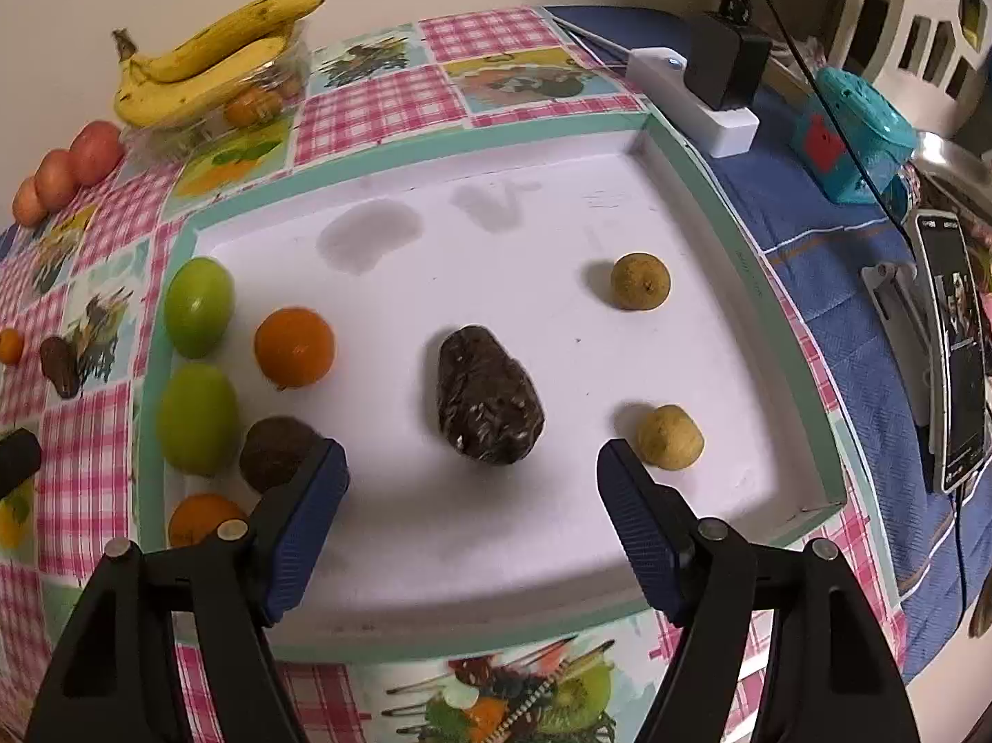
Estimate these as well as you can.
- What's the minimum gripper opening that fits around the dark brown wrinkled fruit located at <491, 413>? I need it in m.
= 0.036
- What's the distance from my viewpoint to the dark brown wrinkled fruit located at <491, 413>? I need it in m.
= 0.137
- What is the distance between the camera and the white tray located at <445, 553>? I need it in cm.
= 14.5
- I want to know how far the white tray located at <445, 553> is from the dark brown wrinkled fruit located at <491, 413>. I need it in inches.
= 2.4
